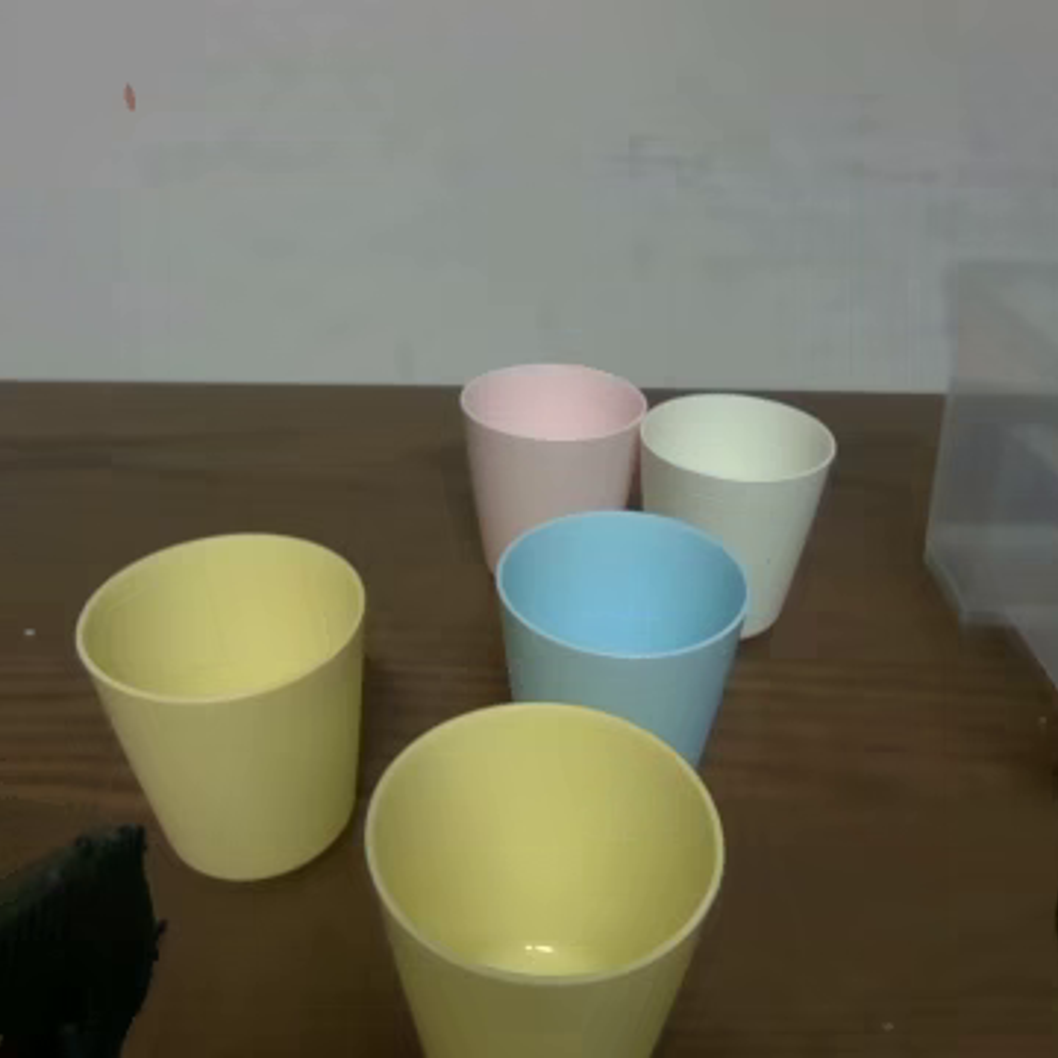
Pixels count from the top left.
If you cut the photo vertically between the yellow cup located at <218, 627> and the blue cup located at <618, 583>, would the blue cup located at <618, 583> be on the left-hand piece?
no
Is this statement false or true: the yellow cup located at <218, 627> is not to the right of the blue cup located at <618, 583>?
true
